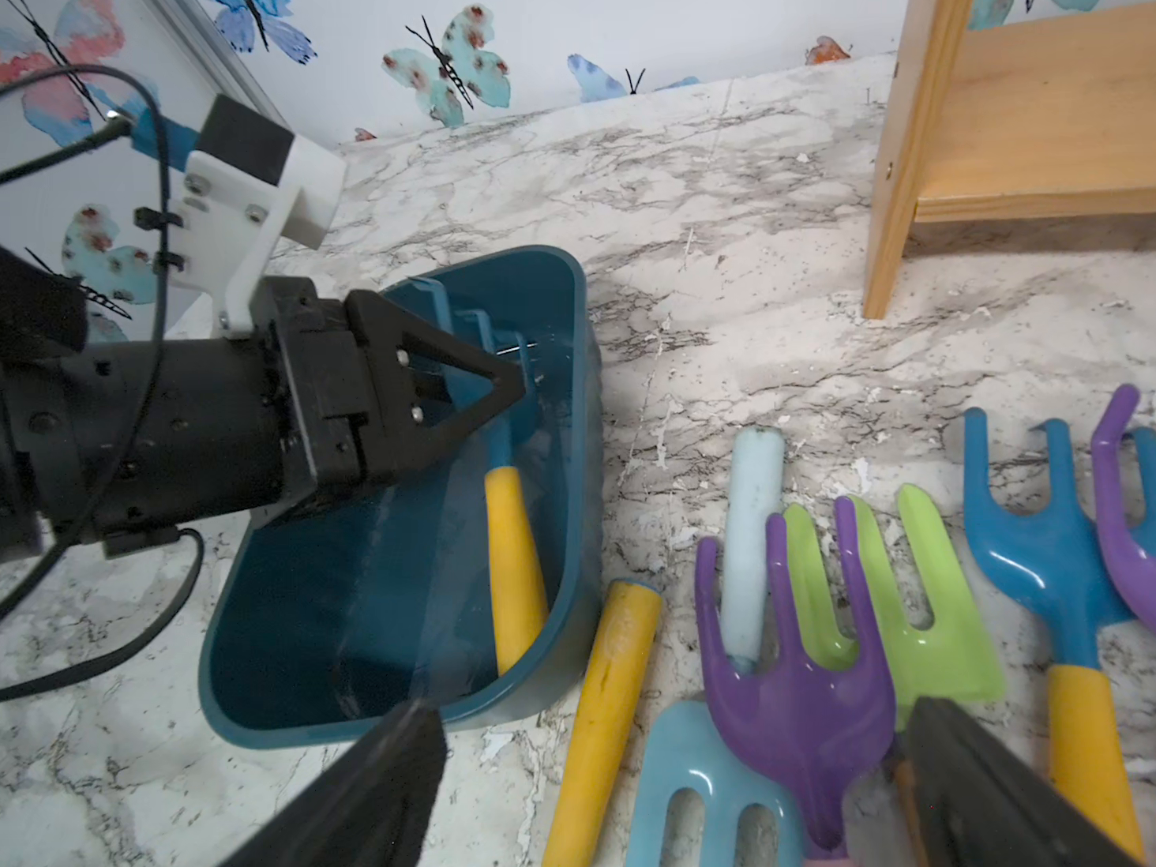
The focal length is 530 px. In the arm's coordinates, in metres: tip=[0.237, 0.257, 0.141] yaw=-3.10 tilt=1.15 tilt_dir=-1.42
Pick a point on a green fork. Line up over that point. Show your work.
Green fork: pixel (941, 659)
Where the gripper would land: (743, 811)
Error right in the picture ≈ 0.079 m
Error up in the picture ≈ 0.044 m
Picture right, in the arm's axes = (cos(yaw), sin(yaw)) = (cos(-3.10), sin(-3.10)) = (-0.999, -0.042)
Picture up, in the arm's axes = (-sin(yaw), cos(yaw)) = (0.042, -0.999)
Move = error right * picture right + error up * picture up = 0.079 * (-0.999, -0.042) + 0.044 * (0.042, -0.999) = (-0.077, -0.047) m
New position = tip + move = (0.237, 0.257) + (-0.077, -0.047) = (0.160, 0.210) m
Distance to move = sqrt((-0.077)^2 + (-0.047)^2) = 0.090 m
Lined up already (within 0.02 m)? 0.090 >= 0.02, so no
